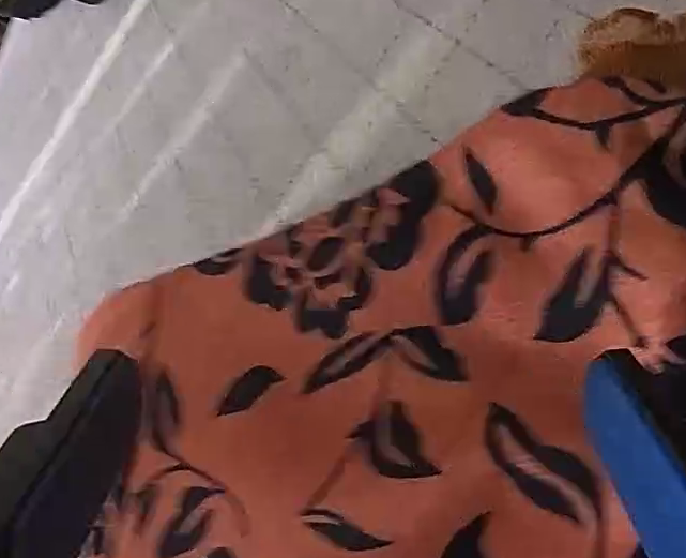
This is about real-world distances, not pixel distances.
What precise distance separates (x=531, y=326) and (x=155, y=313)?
0.134 meters

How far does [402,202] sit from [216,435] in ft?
0.286

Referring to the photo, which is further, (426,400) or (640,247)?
(426,400)

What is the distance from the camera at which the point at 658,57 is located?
0.137 meters

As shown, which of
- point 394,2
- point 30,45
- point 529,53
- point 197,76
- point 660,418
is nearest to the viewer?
point 660,418

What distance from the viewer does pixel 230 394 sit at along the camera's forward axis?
0.193 meters

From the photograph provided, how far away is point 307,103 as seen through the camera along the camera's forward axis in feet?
0.938

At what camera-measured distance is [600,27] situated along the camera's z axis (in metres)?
0.149

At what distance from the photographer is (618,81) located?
13.5 cm

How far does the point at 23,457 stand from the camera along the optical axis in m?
0.083

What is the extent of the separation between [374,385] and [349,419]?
0.036ft

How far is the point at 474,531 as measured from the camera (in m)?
0.135

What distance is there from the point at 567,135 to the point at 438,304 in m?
0.051

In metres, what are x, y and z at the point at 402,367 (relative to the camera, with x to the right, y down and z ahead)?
(0.015, 0.022, 0.161)

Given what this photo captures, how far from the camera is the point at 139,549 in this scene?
0.193 m

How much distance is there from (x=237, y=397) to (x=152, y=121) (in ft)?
0.785

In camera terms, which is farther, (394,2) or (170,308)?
(394,2)

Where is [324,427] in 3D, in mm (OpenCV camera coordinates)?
(-5, 39, 169)

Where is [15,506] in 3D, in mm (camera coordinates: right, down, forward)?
(-42, 31, 74)

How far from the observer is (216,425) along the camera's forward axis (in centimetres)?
19.1

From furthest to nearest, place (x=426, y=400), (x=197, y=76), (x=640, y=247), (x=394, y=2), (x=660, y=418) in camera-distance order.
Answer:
(x=197, y=76)
(x=394, y=2)
(x=426, y=400)
(x=640, y=247)
(x=660, y=418)

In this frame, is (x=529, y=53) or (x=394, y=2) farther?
(x=394, y=2)

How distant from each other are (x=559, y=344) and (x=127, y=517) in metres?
0.147
